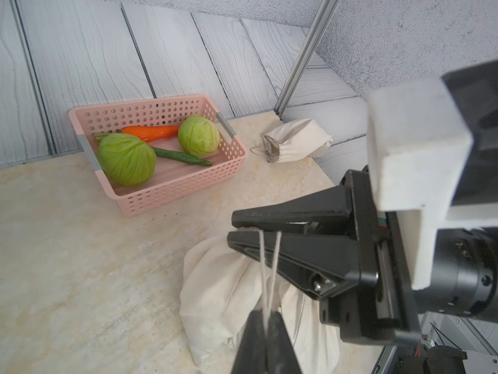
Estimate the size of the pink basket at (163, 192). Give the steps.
True size: about 29.7 cm
Edges: (92, 166), (220, 116)
Size in pixels = sqrt((220 - 92)^2 + (166 - 116)^2) = 137 px
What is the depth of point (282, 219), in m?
0.136
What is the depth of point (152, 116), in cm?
48.0
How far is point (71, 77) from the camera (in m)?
0.357
